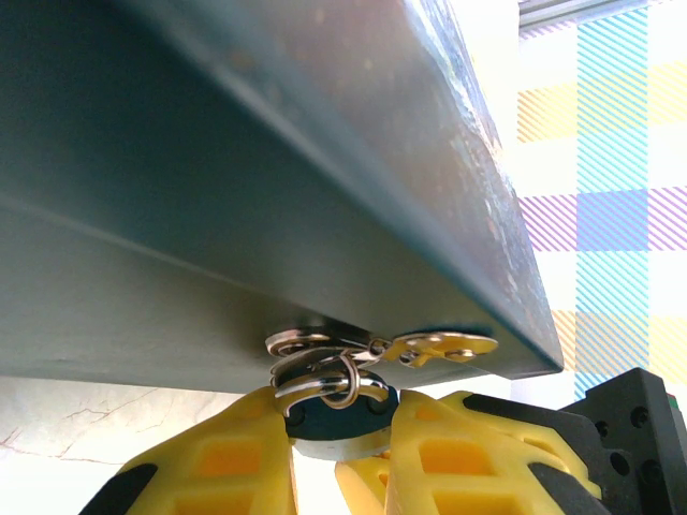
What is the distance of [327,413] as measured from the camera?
81 mm

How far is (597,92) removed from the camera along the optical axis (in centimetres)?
62.6

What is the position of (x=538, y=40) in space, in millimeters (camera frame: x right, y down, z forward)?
(326, -355, 677)

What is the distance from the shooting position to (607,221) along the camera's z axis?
60.5 cm

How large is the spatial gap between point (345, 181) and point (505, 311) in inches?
1.90

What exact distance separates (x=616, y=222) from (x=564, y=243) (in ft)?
0.239

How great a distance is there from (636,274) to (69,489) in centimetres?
67.7

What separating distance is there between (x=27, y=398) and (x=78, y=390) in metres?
0.012

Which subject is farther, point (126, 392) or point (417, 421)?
point (126, 392)

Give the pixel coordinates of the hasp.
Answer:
(435, 346)

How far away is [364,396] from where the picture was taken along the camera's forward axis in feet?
0.281

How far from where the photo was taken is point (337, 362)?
77 millimetres

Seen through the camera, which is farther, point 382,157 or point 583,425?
point 583,425

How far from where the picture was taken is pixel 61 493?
0.360 feet

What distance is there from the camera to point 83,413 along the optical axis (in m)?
0.114

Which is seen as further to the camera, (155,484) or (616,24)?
(616,24)

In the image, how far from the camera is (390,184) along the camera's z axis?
0.143 ft

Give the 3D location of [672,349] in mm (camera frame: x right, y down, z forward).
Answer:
(444, 120, 552)
